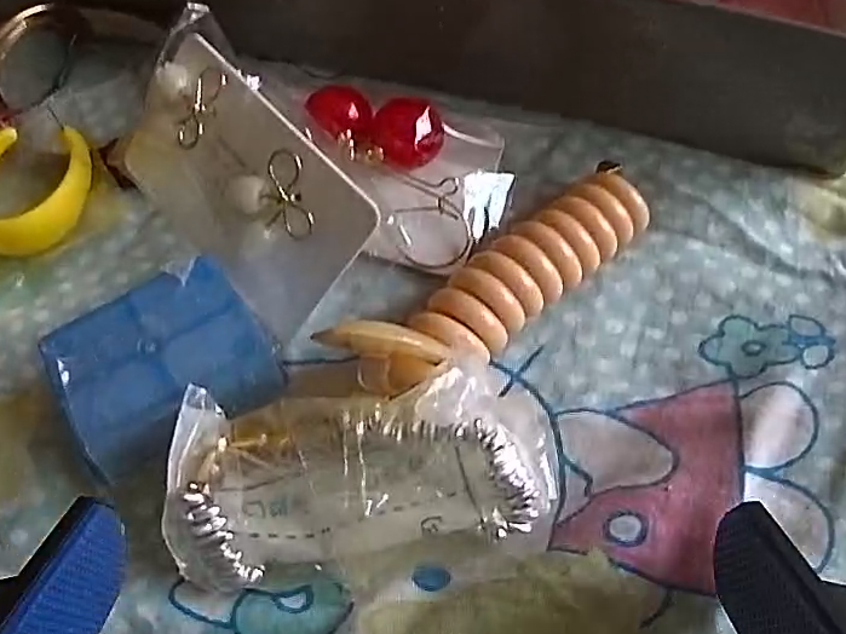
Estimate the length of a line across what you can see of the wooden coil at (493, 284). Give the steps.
Actual size ~ 1.8 cm
Edges: (474, 253), (521, 330)
Size in pixels = sqrt((521 - 474)**2 + (330 - 253)**2) = 90 px
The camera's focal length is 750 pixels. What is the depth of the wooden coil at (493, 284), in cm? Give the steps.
Distance from the camera = focal length * actual size / size in pixels = 750 * 1.8 / 90 = 15.0 cm
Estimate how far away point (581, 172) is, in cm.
17.7
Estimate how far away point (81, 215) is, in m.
0.174
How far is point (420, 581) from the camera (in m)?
0.126
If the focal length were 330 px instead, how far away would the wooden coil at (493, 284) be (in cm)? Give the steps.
Distance from the camera = focal length * actual size / size in pixels = 330 * 1.8 / 90 = 6.6 cm
